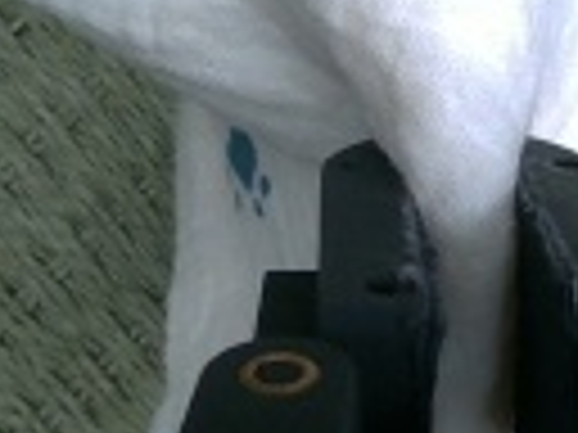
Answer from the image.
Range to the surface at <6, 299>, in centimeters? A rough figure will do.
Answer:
About 25 cm from the camera.
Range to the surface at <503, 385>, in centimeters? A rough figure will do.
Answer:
About 10 cm from the camera.
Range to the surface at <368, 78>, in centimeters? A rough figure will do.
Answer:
About 9 cm from the camera.
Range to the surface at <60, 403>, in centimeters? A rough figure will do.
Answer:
About 25 cm from the camera.
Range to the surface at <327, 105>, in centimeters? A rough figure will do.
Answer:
About 11 cm from the camera.
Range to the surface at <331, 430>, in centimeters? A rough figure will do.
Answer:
About 7 cm from the camera.
